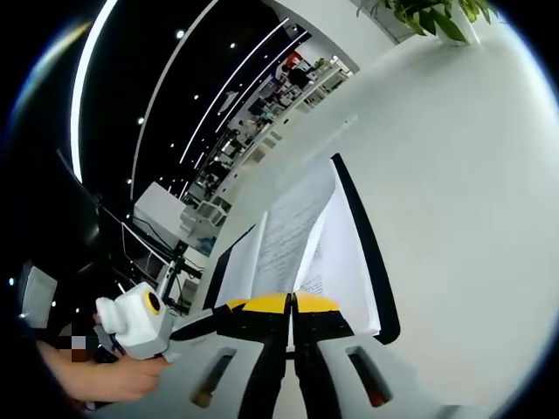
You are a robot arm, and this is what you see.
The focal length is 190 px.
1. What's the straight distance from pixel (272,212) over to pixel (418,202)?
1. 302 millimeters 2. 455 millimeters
1
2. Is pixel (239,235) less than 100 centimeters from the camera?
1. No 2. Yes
2
